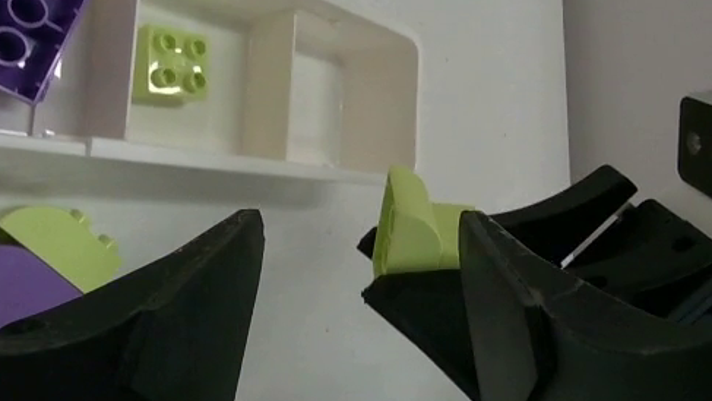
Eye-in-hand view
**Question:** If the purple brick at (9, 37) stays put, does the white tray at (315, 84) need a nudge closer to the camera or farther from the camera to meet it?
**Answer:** closer

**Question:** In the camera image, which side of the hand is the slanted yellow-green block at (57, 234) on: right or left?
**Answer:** left

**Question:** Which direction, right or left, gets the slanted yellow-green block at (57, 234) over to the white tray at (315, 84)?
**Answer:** right

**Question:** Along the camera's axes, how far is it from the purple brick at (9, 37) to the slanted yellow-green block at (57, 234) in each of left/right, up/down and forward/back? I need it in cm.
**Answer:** 0.6 to the right; 7.2 down; 1.9 forward

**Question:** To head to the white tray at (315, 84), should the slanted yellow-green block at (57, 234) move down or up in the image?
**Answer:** up

